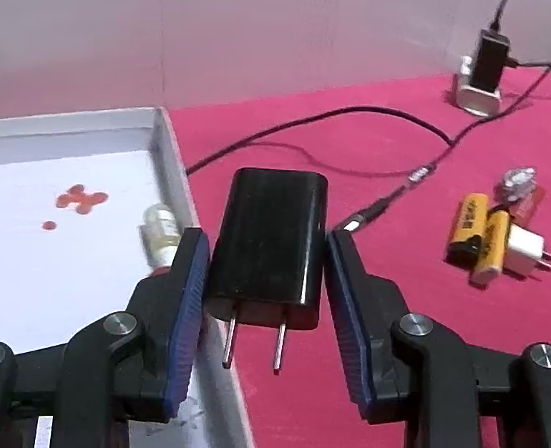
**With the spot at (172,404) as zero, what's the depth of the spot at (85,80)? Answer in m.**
0.315

